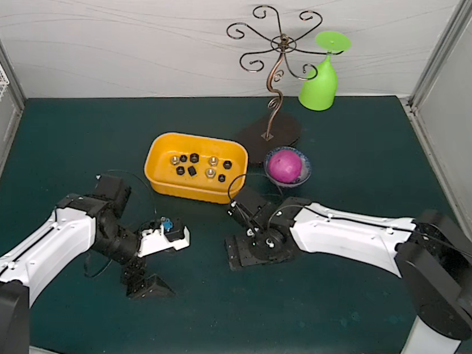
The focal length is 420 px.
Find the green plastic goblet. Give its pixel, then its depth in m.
(316, 93), 0.957 m
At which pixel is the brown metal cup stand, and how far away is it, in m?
(284, 46), 0.904 m
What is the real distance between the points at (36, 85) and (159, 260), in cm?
74.4
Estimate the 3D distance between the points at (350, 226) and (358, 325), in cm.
37.7
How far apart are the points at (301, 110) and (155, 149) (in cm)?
37.6
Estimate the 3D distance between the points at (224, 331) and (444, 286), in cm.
47.4
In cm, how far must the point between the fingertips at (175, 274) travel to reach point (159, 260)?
9.9
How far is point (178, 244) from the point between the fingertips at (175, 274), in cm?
11.0
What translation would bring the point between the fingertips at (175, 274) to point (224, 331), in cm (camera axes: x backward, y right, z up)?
-2.4, 9.7, -12.1
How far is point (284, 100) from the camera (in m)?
1.045
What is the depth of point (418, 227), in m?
0.515
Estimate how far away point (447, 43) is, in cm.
108.1
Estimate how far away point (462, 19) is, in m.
1.031
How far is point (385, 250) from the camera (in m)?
0.511
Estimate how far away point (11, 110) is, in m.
1.234
